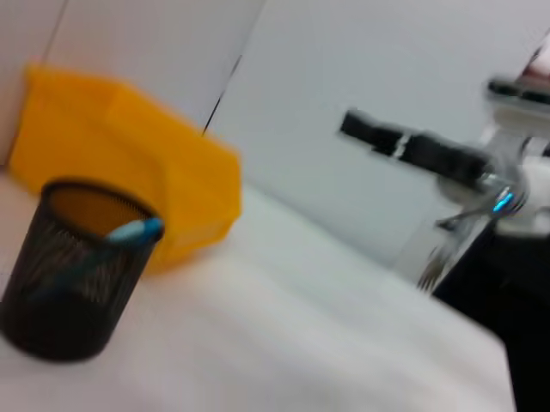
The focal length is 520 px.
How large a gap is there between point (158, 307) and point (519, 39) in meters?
0.649

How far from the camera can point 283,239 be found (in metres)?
0.770

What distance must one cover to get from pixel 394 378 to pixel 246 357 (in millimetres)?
185

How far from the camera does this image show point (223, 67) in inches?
34.03

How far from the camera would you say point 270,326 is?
1.732 feet

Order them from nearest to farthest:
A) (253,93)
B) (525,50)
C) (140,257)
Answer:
(140,257) < (525,50) < (253,93)

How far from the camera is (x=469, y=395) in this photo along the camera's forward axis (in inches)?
23.76

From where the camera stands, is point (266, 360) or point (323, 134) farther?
point (323, 134)

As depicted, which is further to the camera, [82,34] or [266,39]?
[266,39]

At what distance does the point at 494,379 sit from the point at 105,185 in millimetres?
551

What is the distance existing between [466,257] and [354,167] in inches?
10.81

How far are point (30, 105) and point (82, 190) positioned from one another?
0.182 metres

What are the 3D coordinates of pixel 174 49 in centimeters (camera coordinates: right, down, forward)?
(-12.8, -21.3, 70.4)

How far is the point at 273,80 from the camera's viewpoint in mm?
880

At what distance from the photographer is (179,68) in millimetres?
745

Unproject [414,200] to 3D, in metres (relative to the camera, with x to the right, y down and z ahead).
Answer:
(0.240, -0.013, 0.866)

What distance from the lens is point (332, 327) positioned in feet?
1.938

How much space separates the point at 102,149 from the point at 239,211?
0.554ft

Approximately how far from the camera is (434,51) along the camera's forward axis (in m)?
0.804

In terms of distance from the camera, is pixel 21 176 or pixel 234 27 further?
pixel 234 27

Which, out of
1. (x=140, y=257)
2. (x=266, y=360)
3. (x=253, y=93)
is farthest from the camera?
(x=253, y=93)

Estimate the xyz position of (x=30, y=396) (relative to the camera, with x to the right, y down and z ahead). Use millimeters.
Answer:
(-145, 114, 320)

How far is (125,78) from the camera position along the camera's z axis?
2.136 feet
